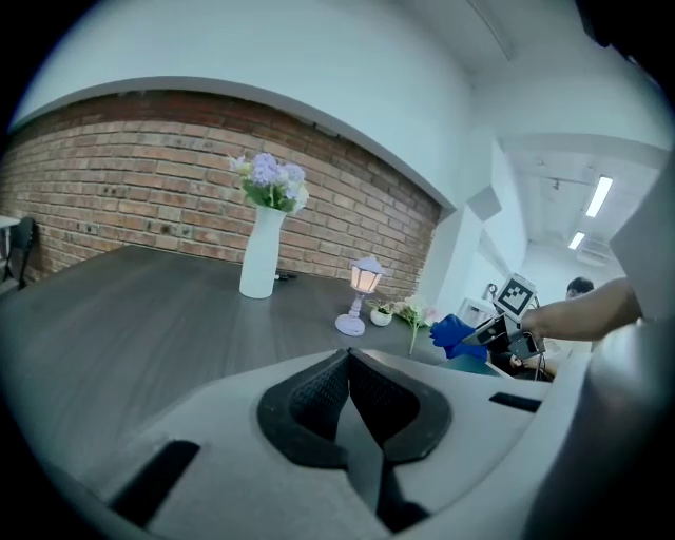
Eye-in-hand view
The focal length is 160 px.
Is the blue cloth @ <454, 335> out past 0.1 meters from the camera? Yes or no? Yes.
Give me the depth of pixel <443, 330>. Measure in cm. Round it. 31 centimeters.
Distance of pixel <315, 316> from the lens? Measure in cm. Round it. 39 centimeters.
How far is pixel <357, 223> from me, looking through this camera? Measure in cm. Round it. 80 centimeters.
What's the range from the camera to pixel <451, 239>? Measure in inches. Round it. 38 inches.
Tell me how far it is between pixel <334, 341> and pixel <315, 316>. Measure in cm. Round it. 10 centimeters.
